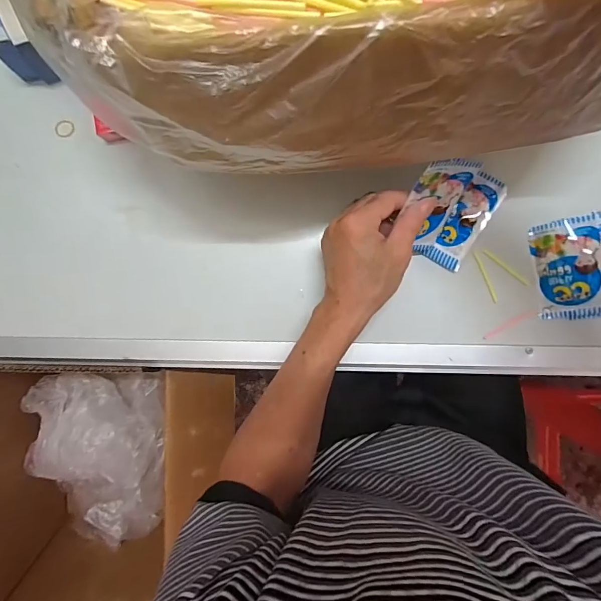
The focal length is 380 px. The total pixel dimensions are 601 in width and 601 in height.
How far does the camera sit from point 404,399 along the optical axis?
0.52 meters

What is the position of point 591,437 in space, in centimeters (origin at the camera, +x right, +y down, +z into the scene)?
(63.7, 30.0, 83.7)

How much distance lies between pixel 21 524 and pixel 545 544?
77.1cm

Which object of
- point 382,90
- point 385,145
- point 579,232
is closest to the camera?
point 382,90

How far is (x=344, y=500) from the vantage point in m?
0.33

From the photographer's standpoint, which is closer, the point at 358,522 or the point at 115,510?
the point at 358,522

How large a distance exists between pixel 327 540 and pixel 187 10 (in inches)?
14.01

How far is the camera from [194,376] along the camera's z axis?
0.63m

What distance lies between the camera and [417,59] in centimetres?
21.8

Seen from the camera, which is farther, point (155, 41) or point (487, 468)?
point (487, 468)

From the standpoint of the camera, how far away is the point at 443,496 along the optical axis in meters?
0.32

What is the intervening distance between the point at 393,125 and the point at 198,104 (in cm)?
13.3

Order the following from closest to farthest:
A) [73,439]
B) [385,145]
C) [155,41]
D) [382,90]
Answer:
[155,41]
[382,90]
[385,145]
[73,439]

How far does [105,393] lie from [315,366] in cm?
45.1

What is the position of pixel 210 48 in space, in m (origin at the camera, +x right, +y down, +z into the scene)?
(-0.049, -0.136, 0.207)

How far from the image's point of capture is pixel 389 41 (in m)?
0.21

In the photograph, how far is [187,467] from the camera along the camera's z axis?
61.0 cm

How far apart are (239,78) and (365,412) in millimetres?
427

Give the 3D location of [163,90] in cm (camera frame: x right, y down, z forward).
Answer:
(-7.6, -11.8, 21.4)

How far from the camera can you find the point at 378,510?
0.31 meters

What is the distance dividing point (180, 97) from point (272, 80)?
0.173 feet

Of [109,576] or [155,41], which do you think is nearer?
[155,41]

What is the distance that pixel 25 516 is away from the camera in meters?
0.65
